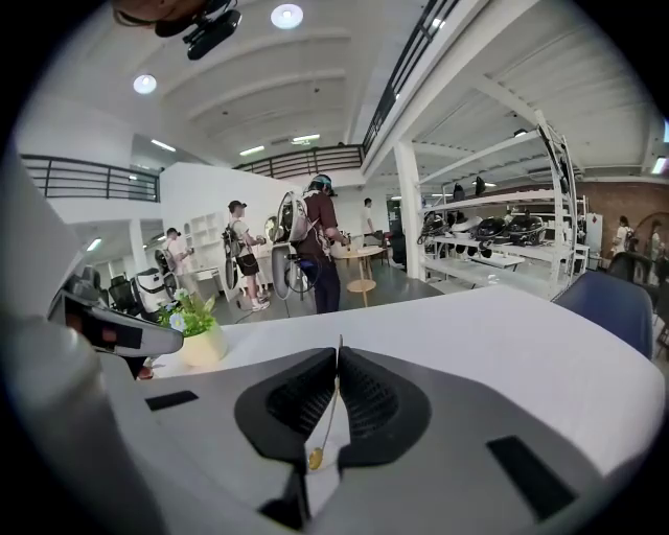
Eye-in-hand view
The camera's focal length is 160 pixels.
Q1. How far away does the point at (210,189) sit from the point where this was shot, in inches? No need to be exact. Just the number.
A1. 144

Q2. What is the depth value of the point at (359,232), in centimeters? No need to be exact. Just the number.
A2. 763

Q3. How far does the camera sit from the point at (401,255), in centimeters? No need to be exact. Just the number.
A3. 484

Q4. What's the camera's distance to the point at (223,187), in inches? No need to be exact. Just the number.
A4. 147

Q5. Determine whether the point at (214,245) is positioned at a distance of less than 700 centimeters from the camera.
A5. Yes.

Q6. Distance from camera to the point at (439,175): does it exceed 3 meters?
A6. No.

